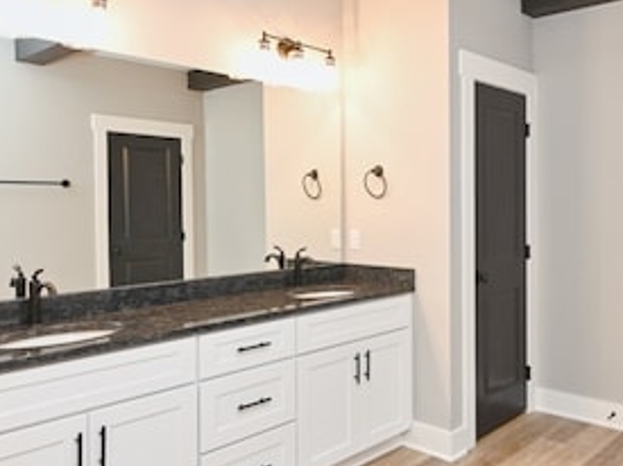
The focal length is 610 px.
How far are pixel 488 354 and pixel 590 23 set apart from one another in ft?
6.72

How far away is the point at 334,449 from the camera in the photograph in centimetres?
290

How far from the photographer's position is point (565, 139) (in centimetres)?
346

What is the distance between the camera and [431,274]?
10.4 feet

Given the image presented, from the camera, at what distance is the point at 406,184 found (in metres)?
3.23

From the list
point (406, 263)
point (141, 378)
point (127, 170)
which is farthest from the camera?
point (406, 263)

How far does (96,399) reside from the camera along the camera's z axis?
220 centimetres

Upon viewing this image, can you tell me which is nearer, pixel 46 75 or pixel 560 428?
pixel 46 75

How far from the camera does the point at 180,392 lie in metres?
2.39

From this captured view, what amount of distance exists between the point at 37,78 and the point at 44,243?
0.61 m

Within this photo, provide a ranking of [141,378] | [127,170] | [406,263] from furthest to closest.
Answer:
[406,263] → [127,170] → [141,378]

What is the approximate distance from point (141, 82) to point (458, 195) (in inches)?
60.7

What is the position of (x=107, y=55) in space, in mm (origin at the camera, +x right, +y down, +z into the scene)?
(-774, -722, 2701)

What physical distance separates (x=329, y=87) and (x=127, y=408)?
77.9 inches

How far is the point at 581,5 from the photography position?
10.5 ft

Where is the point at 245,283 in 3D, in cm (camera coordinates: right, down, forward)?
(-29, 25, 322)

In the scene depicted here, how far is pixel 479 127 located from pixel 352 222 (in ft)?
2.98

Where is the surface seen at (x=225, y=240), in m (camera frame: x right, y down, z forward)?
(-0.37, 0.03, 3.10)

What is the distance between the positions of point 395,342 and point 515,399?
100 cm

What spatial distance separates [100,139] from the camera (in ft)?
8.80

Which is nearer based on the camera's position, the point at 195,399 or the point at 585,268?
the point at 195,399

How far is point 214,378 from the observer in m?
2.49

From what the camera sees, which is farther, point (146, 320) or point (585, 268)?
point (585, 268)
